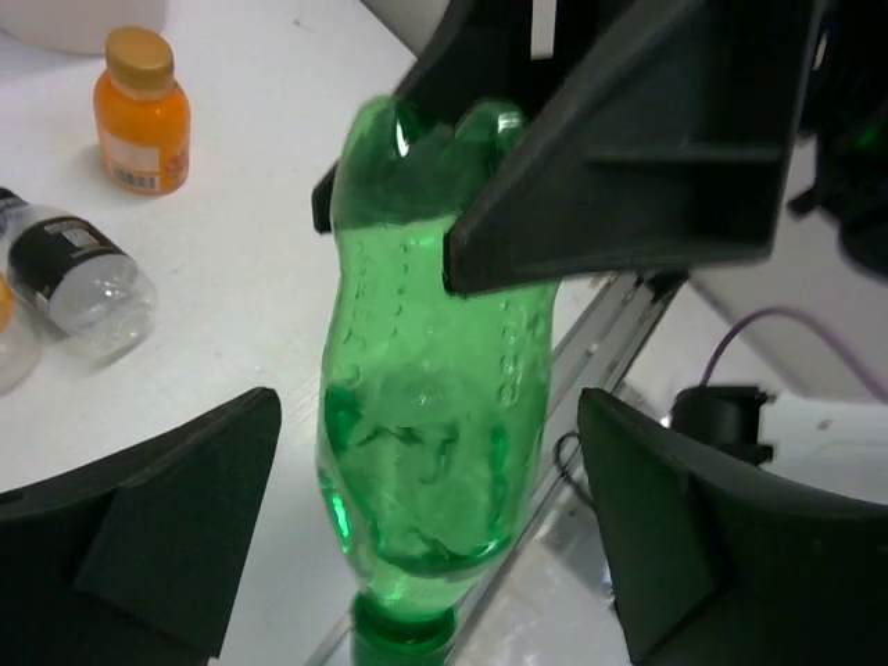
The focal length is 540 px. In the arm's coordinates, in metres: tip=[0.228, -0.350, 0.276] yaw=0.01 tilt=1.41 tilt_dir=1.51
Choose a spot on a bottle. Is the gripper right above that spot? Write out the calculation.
Bottle: pixel (143, 114)
Going straight down, the gripper lands at: (426, 400)
Error right in the picture: about -0.142 m
Error up in the picture: about 0.256 m
Picture right, in the arm's axes = (cos(yaw), sin(yaw)) = (cos(0.01), sin(0.01)) = (1.000, 0.010)
Picture up, in the arm's axes = (-sin(yaw), cos(yaw)) = (-0.010, 1.000)
Move = error right * picture right + error up * picture up = -0.142 * (1.000, 0.010) + 0.256 * (-0.010, 1.000) = (-0.145, 0.255) m
Goal = tip + move = (0.228, -0.350) + (-0.145, 0.255) = (0.083, -0.095) m
Length of the move = sqrt((-0.145)^2 + 0.255^2) = 0.293 m
Lined up (within 0.02 m)? 0.293 >= 0.02, so no
